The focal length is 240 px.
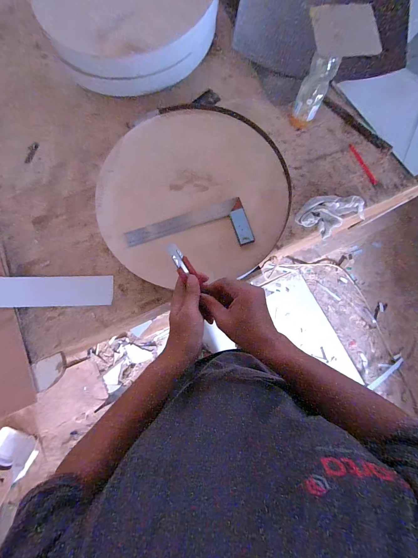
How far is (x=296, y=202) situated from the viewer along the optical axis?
0.64 metres

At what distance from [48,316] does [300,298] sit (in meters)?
1.24

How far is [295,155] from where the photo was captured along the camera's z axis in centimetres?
67.4

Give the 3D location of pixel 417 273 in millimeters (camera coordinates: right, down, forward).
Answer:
(1062, -30, 1224)

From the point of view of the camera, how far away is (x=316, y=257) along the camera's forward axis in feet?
4.64

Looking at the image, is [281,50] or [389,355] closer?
[281,50]

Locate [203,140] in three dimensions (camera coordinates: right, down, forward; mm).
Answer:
(-15, -362, 627)

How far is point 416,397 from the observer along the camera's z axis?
120.6cm

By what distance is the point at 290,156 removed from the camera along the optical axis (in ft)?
2.21

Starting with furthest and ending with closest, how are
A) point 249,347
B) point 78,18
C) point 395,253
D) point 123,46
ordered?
point 395,253 → point 123,46 → point 78,18 → point 249,347

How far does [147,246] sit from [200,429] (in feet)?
1.40

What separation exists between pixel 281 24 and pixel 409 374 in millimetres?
1563

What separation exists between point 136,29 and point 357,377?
1687mm

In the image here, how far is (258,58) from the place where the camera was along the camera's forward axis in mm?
663

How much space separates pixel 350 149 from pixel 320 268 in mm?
845

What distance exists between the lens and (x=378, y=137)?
2.324ft

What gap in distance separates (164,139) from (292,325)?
45.33 inches

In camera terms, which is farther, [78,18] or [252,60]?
[252,60]

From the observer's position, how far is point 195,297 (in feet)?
1.25

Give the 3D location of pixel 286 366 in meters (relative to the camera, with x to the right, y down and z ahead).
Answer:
(0.118, 0.133, 0.364)

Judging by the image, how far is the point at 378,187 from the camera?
0.69 meters

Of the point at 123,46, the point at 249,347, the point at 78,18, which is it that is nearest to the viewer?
the point at 249,347

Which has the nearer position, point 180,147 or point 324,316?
point 180,147
